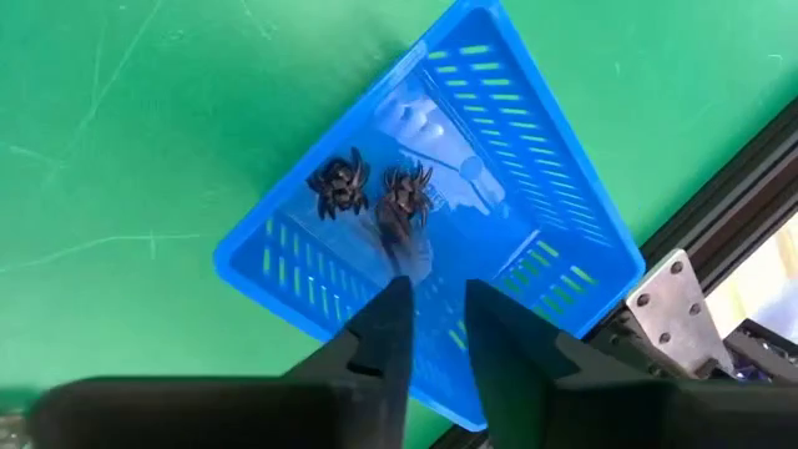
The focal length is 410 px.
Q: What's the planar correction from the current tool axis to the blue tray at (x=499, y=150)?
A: right 28 mm, up 26 mm
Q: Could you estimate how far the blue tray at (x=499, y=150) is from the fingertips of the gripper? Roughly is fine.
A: 82 mm
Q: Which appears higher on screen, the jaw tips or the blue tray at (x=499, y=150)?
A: the blue tray at (x=499, y=150)
